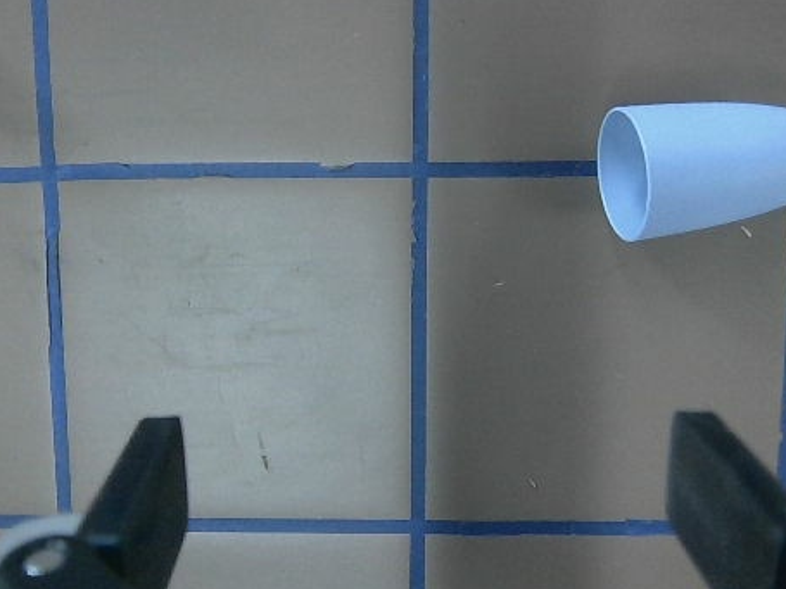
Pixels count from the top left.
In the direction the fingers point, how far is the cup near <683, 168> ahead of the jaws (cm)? Something like 28.6 cm.
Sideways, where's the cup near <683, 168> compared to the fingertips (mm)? Looks like 151 mm right.
